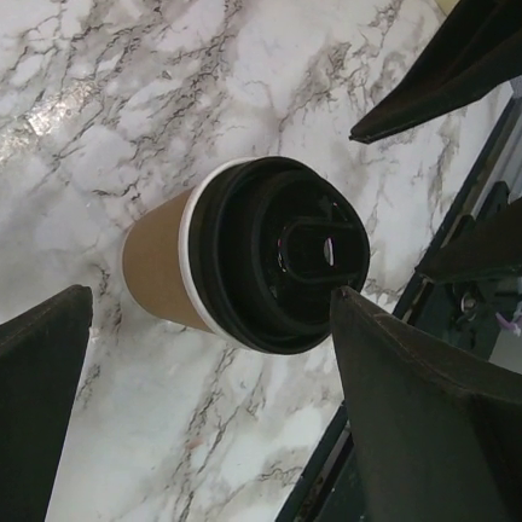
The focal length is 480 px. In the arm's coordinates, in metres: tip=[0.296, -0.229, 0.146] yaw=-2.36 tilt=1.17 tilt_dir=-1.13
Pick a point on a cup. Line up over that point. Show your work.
Cup: pixel (156, 261)
Where the gripper would land: (68, 308)
Offset right in the picture ≈ 0.018 m
Offset up in the picture ≈ 0.019 m
Picture right, in the arm's axes = (cos(yaw), sin(yaw)) = (cos(-2.36), sin(-2.36)) = (-0.710, -0.704)
Picture up, in the arm's axes = (-sin(yaw), cos(yaw)) = (0.704, -0.710)
Move = offset right × picture right + offset up × picture up = 0.018 × (-0.710, -0.704) + 0.019 × (0.704, -0.710) = (0.001, -0.026) m
Goal = tip + move = (0.296, -0.229) + (0.001, -0.026) = (0.297, -0.255) m
Distance to move = √(0.001² + (-0.026)²) = 0.026 m
Lined up already (within 0.02 m)? 0.026 ≥ 0.02, so no
